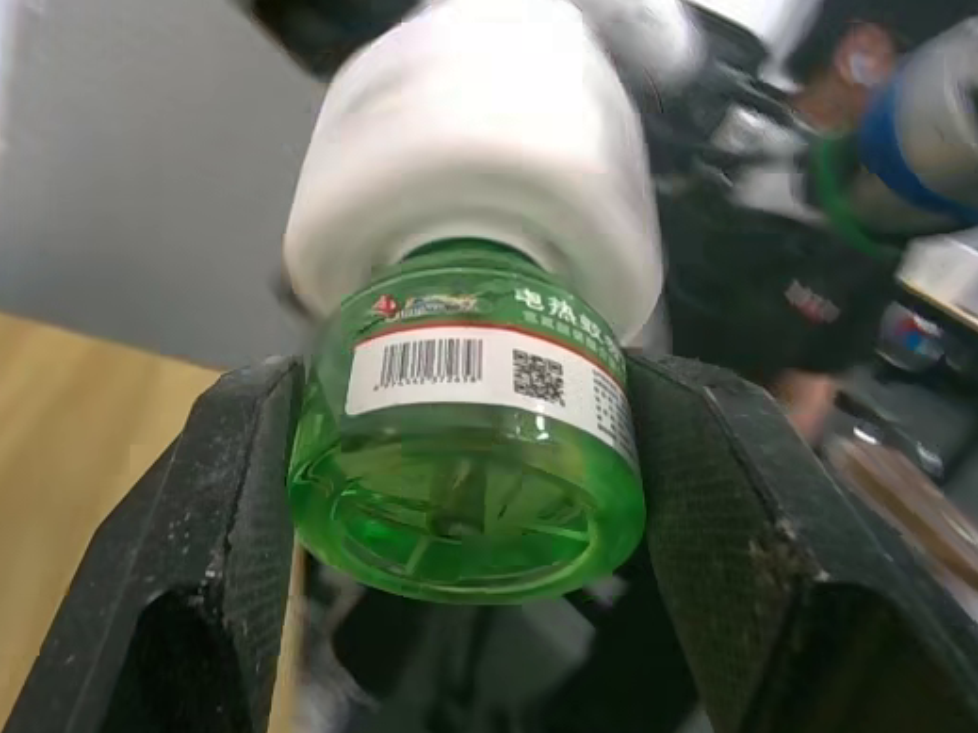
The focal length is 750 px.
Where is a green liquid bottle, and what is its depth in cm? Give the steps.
Location: (462, 473)
Edge pixels: (300, 422), (628, 422)
Span in pixels = 628 - 300 = 328 px
Physical span: about 3.6 cm
Depth = focal length * physical span / span in pixels = 750 * 3.6 / 328 = 8.2 cm
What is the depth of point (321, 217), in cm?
10.5
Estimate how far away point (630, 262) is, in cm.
10.5
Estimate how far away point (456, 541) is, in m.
0.090
